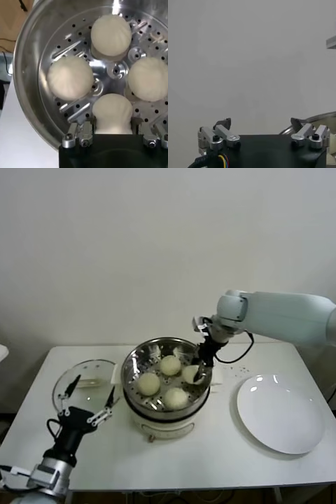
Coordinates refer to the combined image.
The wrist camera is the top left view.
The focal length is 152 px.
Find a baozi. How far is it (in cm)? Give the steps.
Pixel: (113, 112)
Edge pixels: (93, 113), (132, 113)
Size in the image = 132 - 93 = 39 px
Actual size ≈ 6.0 cm
Distance from the camera = focal length * actual size / size in the image = 152 * 6.0 / 39 = 23.4 cm
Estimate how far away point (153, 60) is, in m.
0.253
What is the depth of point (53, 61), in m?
0.280
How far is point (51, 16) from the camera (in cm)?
25.7
